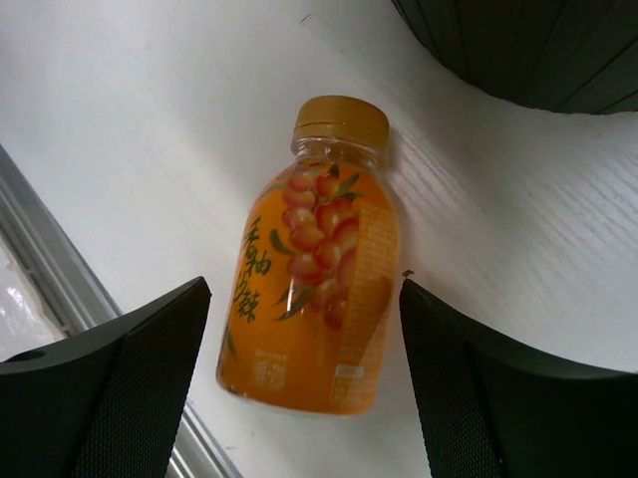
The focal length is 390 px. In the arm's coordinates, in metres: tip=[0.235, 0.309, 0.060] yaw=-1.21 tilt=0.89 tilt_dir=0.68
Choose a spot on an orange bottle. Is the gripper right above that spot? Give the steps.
Orange bottle: at (304, 338)
Going straight down, the gripper lands at: (302, 288)
Error right in the image ≈ 0.010 m
Error up in the image ≈ -0.013 m
Image right, in the arm's axes = (cos(yaw), sin(yaw)) = (cos(-1.21), sin(-1.21)) = (0.353, -0.936)
Image up, in the arm's axes = (-sin(yaw), cos(yaw)) = (0.936, 0.353)
Move = error right × image right + error up × image up = 0.010 × (0.353, -0.936) + (-0.013) × (0.936, 0.353) = (-0.009, -0.014) m
Target = tip + move = (0.235, 0.309) + (-0.009, -0.014) = (0.226, 0.295) m
Distance to move = √((-0.009)² + (-0.014)²) = 0.017 m
Lined up (within 0.02 m)? 0.017 < 0.02, so yes
